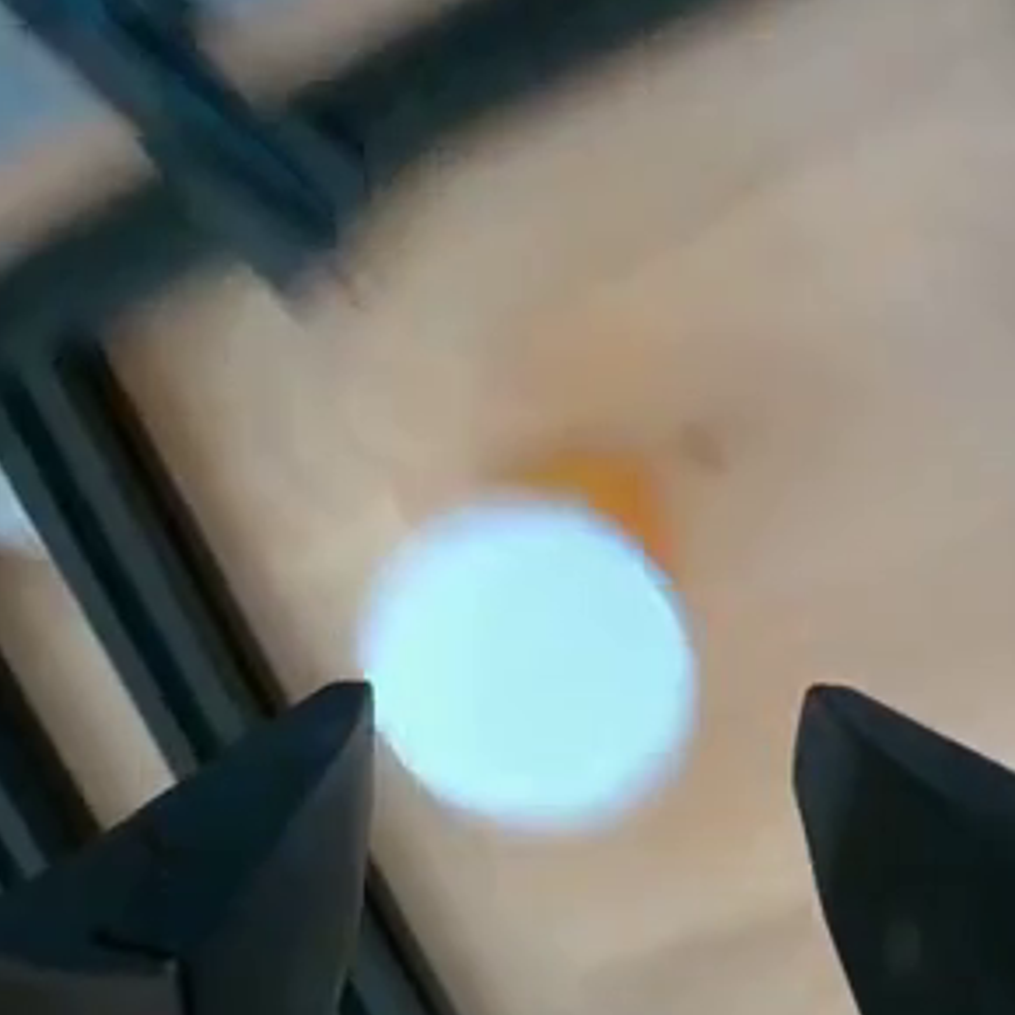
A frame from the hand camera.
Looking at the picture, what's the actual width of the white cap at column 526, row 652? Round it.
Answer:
4 cm.
